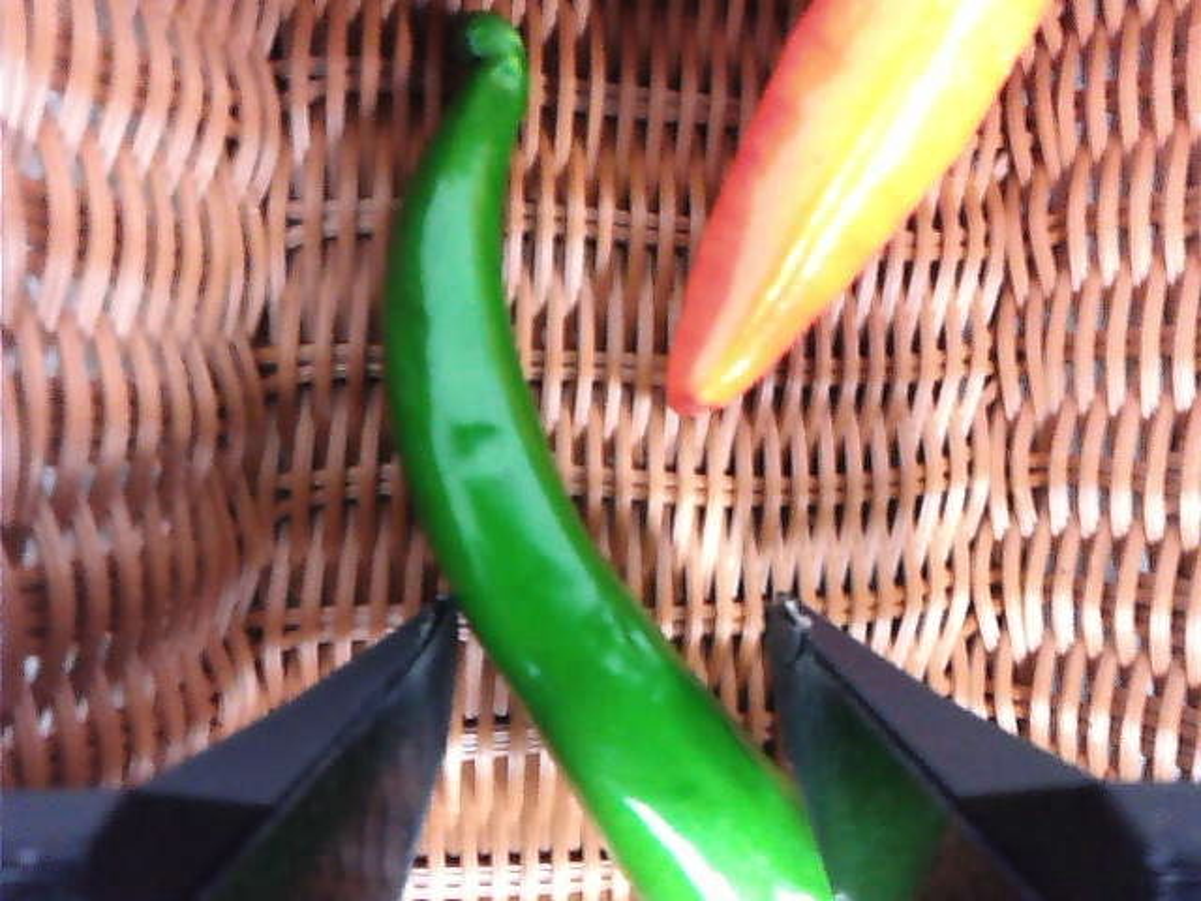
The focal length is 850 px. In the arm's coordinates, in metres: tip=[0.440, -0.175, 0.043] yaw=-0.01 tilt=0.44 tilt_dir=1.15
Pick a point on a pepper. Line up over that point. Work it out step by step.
Pepper: pixel (516, 545)
Spot straight below the gripper: (597, 609)
Gap right in the image ≈ -0.015 m
Gap up in the image ≈ 0.013 m
Image right, in the arm's axes = (cos(yaw), sin(yaw)) = (cos(-0.01), sin(-0.01)) = (1.000, -0.010)
Image up, in the arm's axes = (-sin(yaw), cos(yaw)) = (0.010, 1.000)
Move = gap right × image right + gap up × image up = -0.015 × (1.000, -0.010) + 0.013 × (0.010, 1.000) = (-0.015, 0.013) m
New position = tip + move = (0.440, -0.175) + (-0.015, 0.013) = (0.425, -0.162) m
Distance to move = √((-0.015)² + 0.013²) = 0.01985 m
Already lined up (within 0.02 m)? 0.01985 < 0.02, so yes
